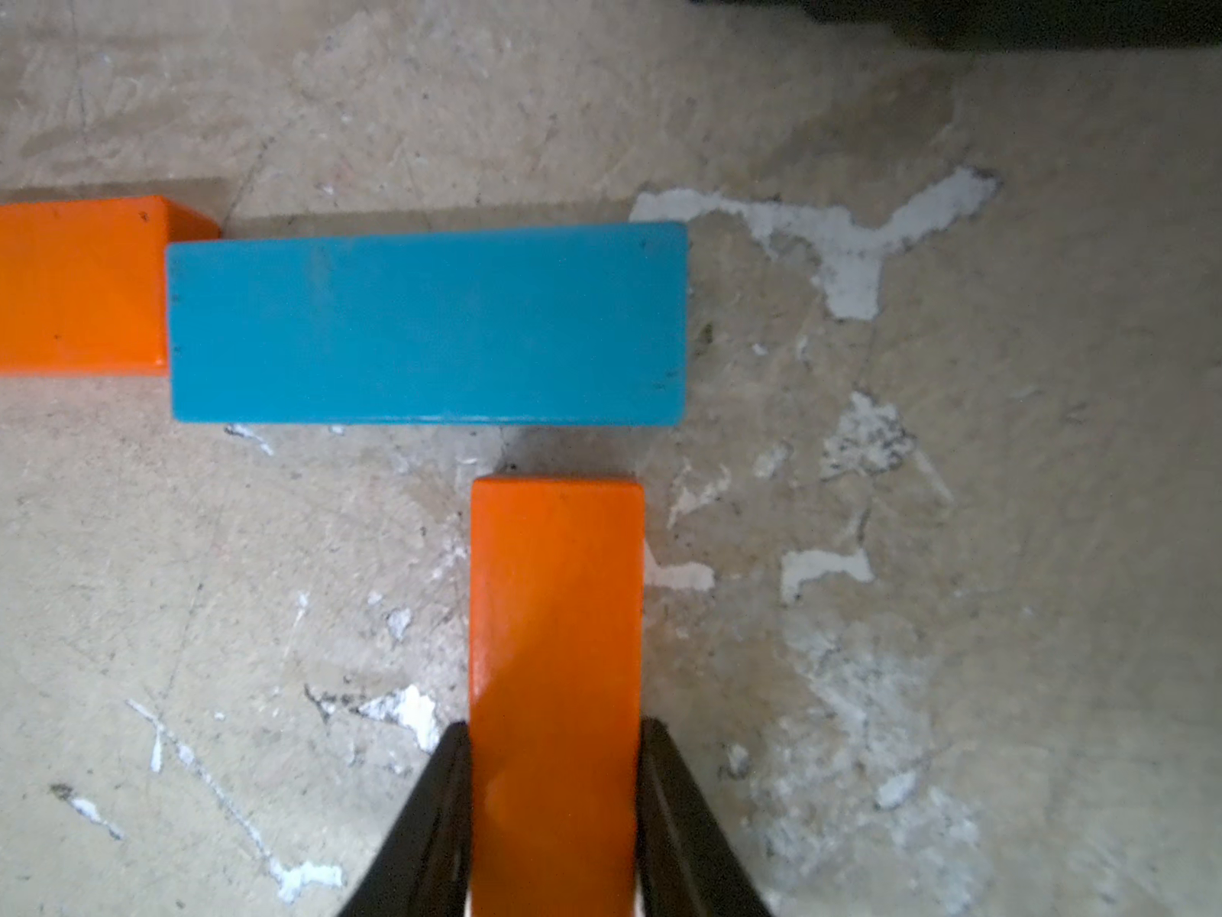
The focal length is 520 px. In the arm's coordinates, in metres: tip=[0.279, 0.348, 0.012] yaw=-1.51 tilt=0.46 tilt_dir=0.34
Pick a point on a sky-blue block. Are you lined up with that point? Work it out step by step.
Sky-blue block: at (500, 326)
Spot straight below the gripper: (552, 751)
Offset right in the image ~ -0.007 m
Offset up in the image ~ 0.071 m
Image right, in the arm's axes = (cos(yaw), sin(yaw)) = (cos(-1.51), sin(-1.51)) = (0.061, -0.998)
Image up, in the arm's axes = (-sin(yaw), cos(yaw)) = (0.998, 0.061)
Move = offset right * image right + offset up * image up = -0.007 * (0.061, -0.998) + 0.071 * (0.998, 0.061) = (0.070, 0.011) m
New position = tip + move = (0.279, 0.348) + (0.070, 0.011) = (0.349, 0.359) m
Distance to move = sqrt(0.070**2 + 0.011**2) = 0.071 m
Lined up (within 0.02 m)? 0.071 >= 0.02, so no
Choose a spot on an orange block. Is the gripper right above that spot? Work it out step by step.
Orange block: at (556, 533)
Spot straight below the gripper: (552, 751)
Offset right in the image ~ 0.002 m
Offset up in the image ~ 0.040 m
Image right, in the arm's axes = (cos(yaw), sin(yaw)) = (cos(-1.51), sin(-1.51)) = (0.061, -0.998)
Image up, in the arm's axes = (-sin(yaw), cos(yaw)) = (0.998, 0.061)
Move = offset right * image right + offset up * image up = 0.002 * (0.061, -0.998) + 0.040 * (0.998, 0.061) = (0.040, 0.000) m
New position = tip + move = (0.279, 0.348) + (0.040, 0.000) = (0.319, 0.348) m
Distance to move = sqrt(0.040**2 + 0.000**2) = 0.040 m
Lined up (within 0.02 m)? 0.040 >= 0.02, so no
